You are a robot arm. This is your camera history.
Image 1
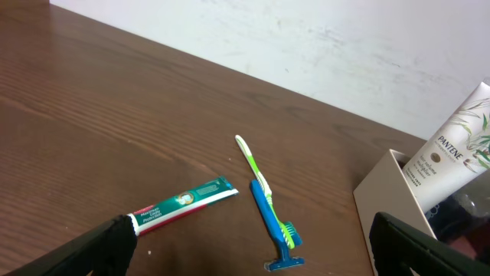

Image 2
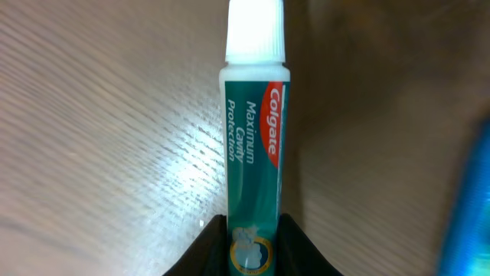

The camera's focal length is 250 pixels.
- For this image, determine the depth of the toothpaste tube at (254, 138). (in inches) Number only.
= 2.7
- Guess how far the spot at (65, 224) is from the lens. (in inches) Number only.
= 5.7
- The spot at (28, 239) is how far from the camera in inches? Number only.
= 5.9
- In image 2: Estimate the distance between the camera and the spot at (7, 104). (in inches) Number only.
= 4.9
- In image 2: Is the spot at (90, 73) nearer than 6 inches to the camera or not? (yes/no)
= Yes.
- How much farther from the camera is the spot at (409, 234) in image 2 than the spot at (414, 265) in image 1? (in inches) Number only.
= 2.2
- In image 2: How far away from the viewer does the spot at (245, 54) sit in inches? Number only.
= 2.8
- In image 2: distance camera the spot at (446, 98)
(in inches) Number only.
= 4.2
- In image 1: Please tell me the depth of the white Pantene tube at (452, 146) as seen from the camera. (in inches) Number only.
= 9.9
